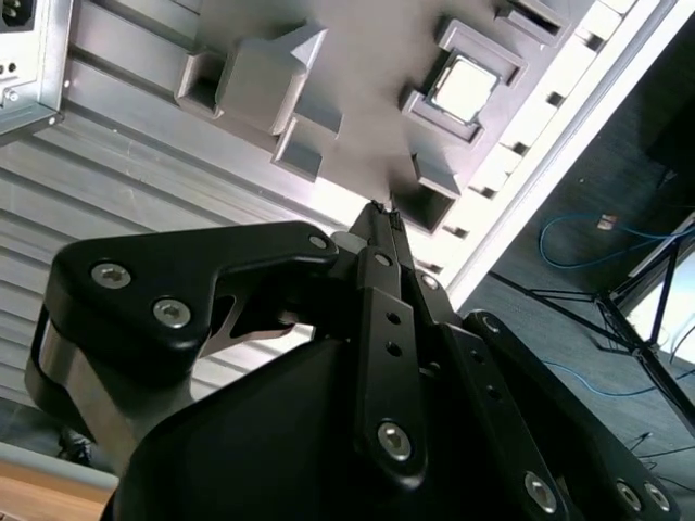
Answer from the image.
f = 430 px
Input: depth of pixel 147,261
[A] 16 cm
[B] 8 cm
Output: [B] 8 cm
Input: Who is nearer to the camera, pixel 586,331 or pixel 603,62?
[A] pixel 603,62
[B] pixel 586,331
Output: [A] pixel 603,62
Input: Could you tell me how far apart pixel 599,414 and pixel 161,413 really are?
[A] 27 cm
[B] 54 cm
[C] 206 cm
[D] 105 cm
Output: [C] 206 cm
Input: Need depth of pixel 599,414 from the camera.
[A] 93 cm
[B] 50 cm
[C] 173 cm
[D] 320 cm
Output: [C] 173 cm
Input: Which one is more in the foreground, pixel 598,341 or pixel 493,231?
[A] pixel 493,231
[B] pixel 598,341
Output: [A] pixel 493,231
Input: So how far away from us is pixel 161,413 in this picture?
[A] 2 cm
[B] 7 cm
[C] 3 cm
Output: [B] 7 cm
Input: Pixel 598,341 and pixel 603,62: distance?
[A] 149 cm
[B] 71 cm
Output: [A] 149 cm
